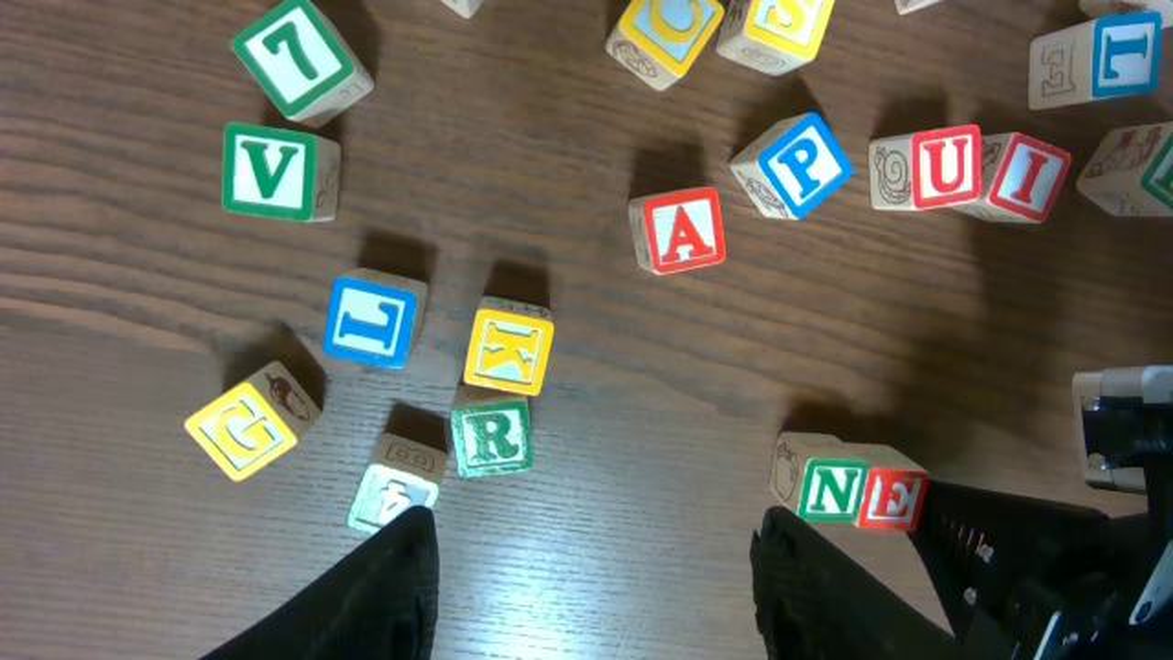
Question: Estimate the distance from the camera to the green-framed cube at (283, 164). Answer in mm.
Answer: Around 204 millimetres.

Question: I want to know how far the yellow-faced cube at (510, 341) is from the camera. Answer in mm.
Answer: About 227 millimetres from the camera.

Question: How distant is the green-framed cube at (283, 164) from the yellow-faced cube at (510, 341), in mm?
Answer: That's roughly 100 millimetres.

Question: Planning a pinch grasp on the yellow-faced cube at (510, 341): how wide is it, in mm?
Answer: My estimate is 30 millimetres.

